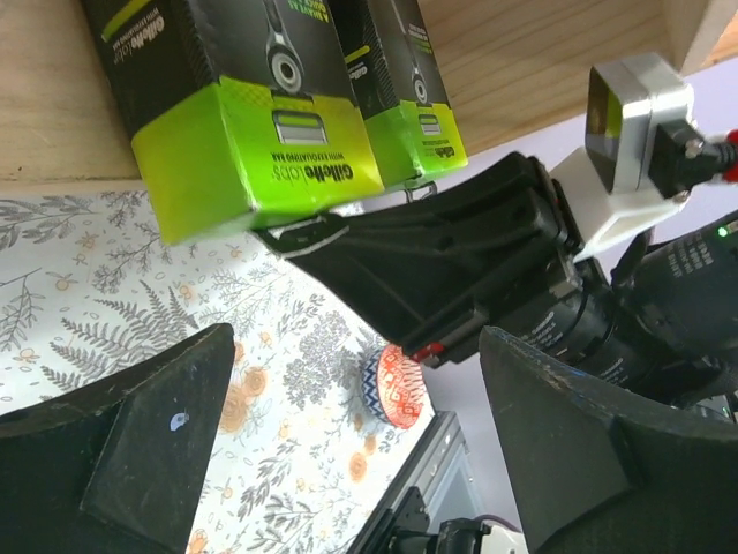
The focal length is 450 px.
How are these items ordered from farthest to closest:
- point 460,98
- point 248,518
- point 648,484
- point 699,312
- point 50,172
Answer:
point 248,518 → point 460,98 → point 699,312 → point 50,172 → point 648,484

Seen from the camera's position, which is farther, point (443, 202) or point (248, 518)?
point (248, 518)

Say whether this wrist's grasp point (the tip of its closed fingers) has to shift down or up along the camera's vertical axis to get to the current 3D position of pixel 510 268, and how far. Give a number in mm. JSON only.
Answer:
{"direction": "up", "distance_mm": 23}

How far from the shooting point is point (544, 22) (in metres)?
0.353

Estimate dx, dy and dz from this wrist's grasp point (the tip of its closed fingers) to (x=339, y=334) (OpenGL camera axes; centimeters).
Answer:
(-2.6, -5.4, -46.6)

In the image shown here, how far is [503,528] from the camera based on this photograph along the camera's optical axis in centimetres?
51.8

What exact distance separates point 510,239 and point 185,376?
0.132 metres

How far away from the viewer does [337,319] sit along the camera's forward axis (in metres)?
0.617

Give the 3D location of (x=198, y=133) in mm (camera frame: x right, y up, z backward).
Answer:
(-55, 51, -154)

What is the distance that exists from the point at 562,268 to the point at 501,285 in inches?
1.05

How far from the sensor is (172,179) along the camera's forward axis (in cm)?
16.4

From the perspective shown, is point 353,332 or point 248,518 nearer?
point 248,518

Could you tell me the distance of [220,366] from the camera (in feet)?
0.451

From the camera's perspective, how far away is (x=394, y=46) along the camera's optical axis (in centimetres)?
28.4

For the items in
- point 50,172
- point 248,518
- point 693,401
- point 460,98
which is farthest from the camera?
point 248,518

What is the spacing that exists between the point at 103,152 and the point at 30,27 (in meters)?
0.046

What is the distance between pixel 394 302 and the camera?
22.4 cm

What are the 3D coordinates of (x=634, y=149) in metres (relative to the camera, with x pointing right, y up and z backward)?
(0.099, 0.047, -0.161)

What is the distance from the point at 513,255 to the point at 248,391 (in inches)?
14.10

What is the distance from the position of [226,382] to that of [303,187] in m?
0.080

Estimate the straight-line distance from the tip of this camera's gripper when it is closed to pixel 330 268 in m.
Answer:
0.075

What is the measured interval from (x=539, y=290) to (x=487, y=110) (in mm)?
255

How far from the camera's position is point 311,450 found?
525 mm

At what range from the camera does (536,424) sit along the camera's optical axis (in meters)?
0.102

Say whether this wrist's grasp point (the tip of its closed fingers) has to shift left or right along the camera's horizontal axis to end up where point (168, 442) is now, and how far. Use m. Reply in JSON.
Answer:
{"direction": "left", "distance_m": 0.042}

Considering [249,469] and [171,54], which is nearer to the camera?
[171,54]

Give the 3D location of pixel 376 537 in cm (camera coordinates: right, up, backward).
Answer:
(2.1, -33.1, -58.1)
